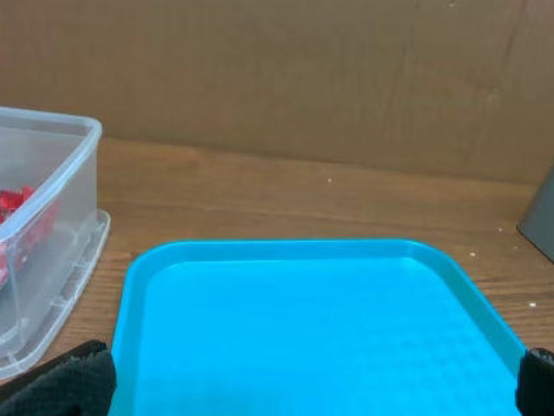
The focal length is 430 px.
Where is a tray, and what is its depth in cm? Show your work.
Location: (332, 343)
Edges: (114, 344), (521, 344)
Apparent size = 521 - 114 = 407 px
Physical size ≈ 30.3 cm
Distance = focal length · physical size / apparent size = 430 · 30.3 / 407 = 32.0 cm
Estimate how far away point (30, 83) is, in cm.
53.4
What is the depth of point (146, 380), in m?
0.270
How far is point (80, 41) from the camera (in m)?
0.515
